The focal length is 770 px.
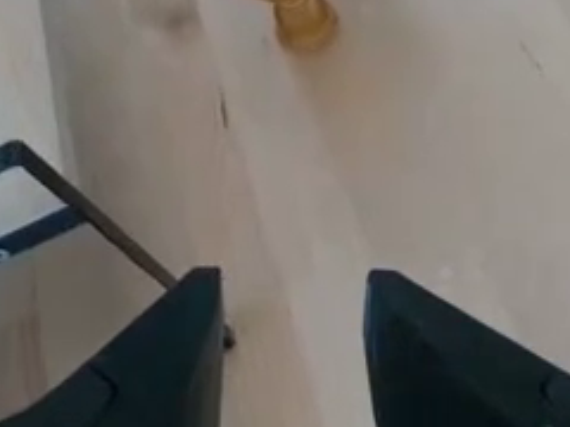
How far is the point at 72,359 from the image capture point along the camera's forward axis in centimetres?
41.6

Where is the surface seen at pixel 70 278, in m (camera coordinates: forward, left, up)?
(0.441, 0.125, -0.038)

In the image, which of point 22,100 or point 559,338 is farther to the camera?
point 559,338

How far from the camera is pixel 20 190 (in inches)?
10.98

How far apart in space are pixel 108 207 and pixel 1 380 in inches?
4.52

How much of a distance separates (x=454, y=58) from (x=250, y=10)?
0.464 ft

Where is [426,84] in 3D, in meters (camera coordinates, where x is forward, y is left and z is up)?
(0.421, -0.076, 0.071)

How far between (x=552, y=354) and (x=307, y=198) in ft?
0.469

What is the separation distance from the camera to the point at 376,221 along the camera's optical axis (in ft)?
1.294

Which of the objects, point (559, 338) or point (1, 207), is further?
point (559, 338)

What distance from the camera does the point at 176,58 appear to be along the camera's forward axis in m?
0.492

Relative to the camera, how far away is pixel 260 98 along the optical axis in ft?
1.494

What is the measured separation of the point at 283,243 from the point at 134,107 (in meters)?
0.150

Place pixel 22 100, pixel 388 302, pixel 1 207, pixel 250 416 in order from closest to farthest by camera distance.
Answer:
pixel 388 302
pixel 1 207
pixel 22 100
pixel 250 416

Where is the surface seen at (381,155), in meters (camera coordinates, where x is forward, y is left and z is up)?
(0.411, -0.050, 0.031)

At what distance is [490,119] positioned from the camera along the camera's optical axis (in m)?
0.399

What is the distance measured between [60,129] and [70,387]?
9.22 inches

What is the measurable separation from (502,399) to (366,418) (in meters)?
0.291

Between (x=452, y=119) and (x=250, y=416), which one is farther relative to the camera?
(x=452, y=119)

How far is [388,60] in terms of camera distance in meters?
0.437

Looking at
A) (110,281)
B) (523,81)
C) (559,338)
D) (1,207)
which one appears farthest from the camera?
(110,281)

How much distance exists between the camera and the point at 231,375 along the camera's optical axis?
381 mm

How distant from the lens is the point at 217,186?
437mm
